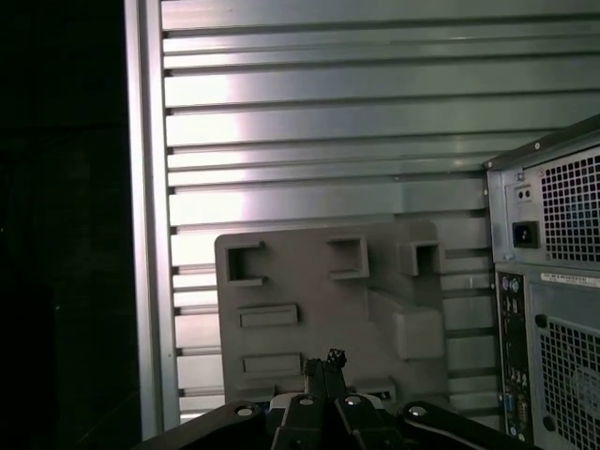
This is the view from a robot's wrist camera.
Calculate the distance from the point at (308, 380) to the point at (484, 382). Report lengths in cm. Digits only.
30.1
Calculate the distance from the point at (93, 97) to the point at (44, 53). Report lengths in cm. Digits only.
21.9
Calculate the distance from the point at (172, 332) to the point at (491, 332). Report lengths in cm. Digits only.
31.8
Which is closer to where the photo was taken from, the point at (93, 97) or the point at (308, 380)?
point at (308, 380)
how far away is the point at (44, 53) from the camera in this shot
Report lengths in cm. Digits only.
119.9
Estimate the camera's range to the point at (491, 332). Report lengths in cm. Digits only.
37.0
Given the point at (133, 304) and the point at (172, 332), return the one closer to the camera.
point at (172, 332)
